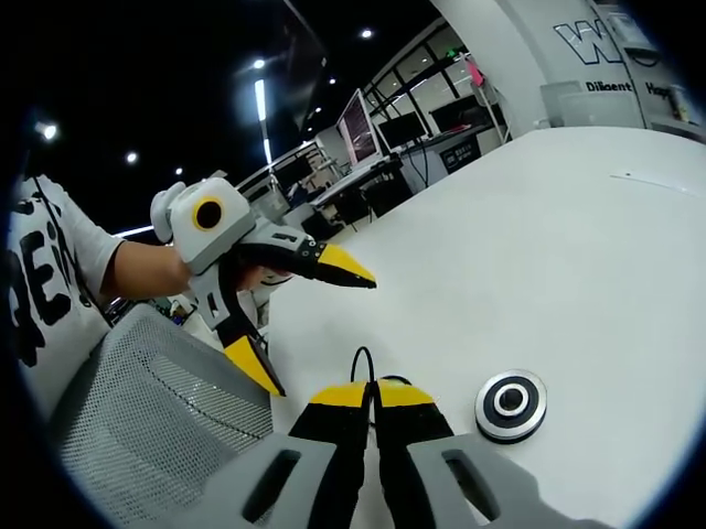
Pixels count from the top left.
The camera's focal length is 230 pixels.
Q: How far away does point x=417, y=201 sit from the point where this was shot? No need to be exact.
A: 21 in
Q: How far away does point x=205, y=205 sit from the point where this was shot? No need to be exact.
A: 6 in
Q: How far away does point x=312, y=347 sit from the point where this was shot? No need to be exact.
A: 10 in
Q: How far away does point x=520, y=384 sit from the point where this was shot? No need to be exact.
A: 4 in
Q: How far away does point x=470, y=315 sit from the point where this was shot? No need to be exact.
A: 7 in
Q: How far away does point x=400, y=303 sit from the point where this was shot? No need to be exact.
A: 10 in
